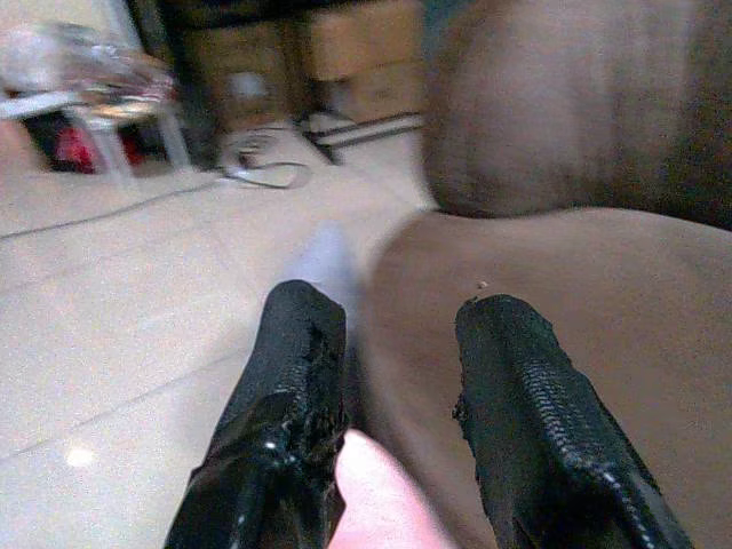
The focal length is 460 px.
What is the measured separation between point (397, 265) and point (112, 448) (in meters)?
0.644

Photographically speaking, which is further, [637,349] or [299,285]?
[637,349]

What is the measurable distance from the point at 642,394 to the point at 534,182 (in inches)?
12.93

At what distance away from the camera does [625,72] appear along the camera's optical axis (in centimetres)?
57.0

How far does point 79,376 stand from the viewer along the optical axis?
95.7cm

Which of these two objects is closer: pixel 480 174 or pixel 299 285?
pixel 299 285

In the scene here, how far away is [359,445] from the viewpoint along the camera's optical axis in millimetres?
422

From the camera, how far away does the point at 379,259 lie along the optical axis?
0.601 metres

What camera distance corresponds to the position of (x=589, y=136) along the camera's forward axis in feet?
1.971

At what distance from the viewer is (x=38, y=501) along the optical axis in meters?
0.765

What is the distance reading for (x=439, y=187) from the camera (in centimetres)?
63.1

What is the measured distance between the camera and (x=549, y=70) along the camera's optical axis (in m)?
0.562

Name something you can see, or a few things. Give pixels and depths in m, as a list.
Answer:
- pink pillow (383,503): 0.374 m

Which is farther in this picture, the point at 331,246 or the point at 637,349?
the point at 331,246

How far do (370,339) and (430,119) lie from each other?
29.3 centimetres

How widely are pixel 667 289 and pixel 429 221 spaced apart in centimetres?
29.1

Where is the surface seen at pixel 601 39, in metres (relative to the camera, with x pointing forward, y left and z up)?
(0.560, -0.282, 0.281)

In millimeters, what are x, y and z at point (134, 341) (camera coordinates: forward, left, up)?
(1022, 516, -155)
